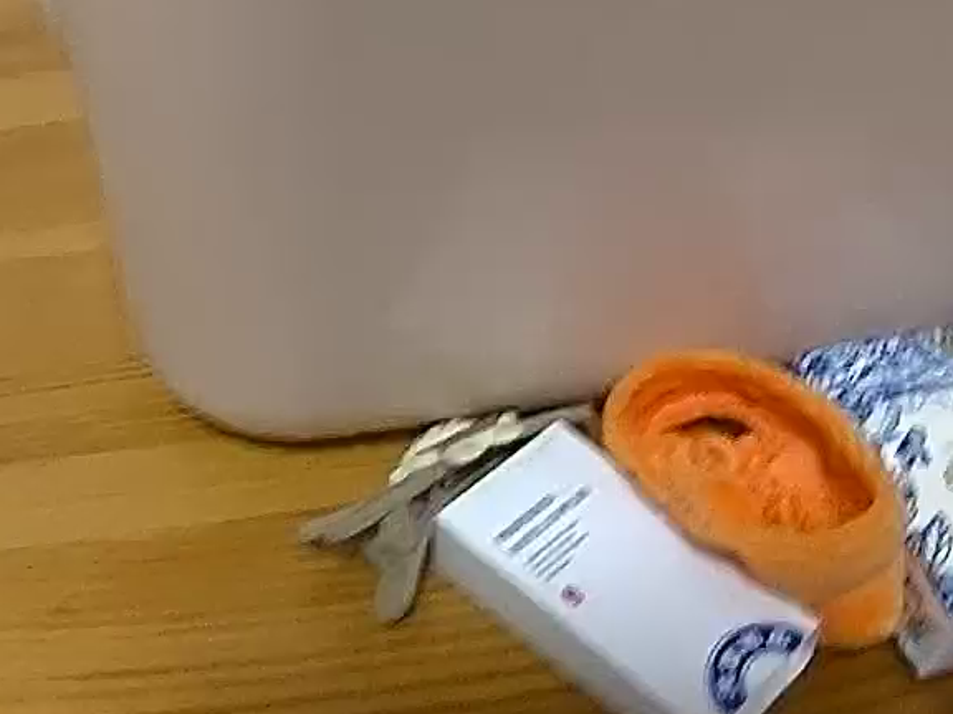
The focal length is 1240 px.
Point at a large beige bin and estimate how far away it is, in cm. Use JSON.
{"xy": [533, 4], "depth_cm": 15.6}
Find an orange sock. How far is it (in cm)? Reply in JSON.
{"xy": [745, 458], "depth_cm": 21.0}
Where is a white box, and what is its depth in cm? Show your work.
Position in the image: (551, 541)
Endpoints: (559, 669), (673, 526)
Size in pixels = sqrt((673 - 559)**2 + (669 - 526)**2) = 183 px
Real size ~ 2.9 cm
Depth = focal length * real size / size in pixels = 1240 * 2.9 / 183 = 19.7 cm
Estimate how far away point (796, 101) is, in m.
0.18
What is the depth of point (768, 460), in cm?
20.9
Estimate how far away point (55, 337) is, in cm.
25.4
